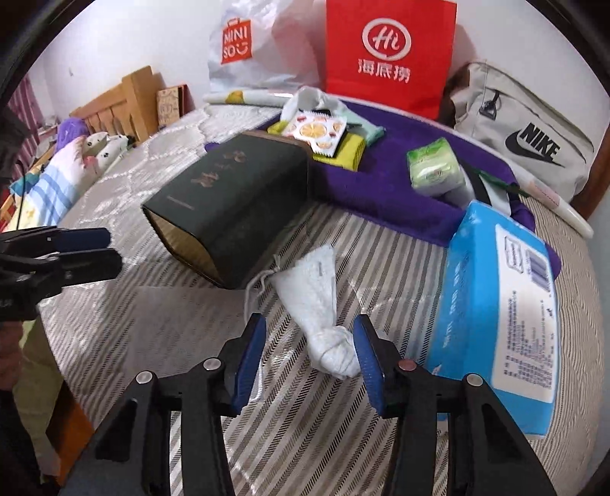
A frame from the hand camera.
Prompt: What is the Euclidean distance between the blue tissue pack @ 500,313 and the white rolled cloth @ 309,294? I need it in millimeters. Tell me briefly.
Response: The 3D distance between the blue tissue pack @ 500,313 and the white rolled cloth @ 309,294 comes to 118mm.

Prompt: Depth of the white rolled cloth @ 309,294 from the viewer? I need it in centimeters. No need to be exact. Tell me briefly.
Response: Along the camera's viewing axis, the white rolled cloth @ 309,294 is 15cm out.

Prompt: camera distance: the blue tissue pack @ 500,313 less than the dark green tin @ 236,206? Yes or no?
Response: yes

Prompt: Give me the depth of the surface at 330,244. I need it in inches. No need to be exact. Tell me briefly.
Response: The surface at 330,244 is at a depth of 8in.

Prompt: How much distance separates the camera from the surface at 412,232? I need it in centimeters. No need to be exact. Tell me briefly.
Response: The surface at 412,232 appears at a camera distance of 20cm.

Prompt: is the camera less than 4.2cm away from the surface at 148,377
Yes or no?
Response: no

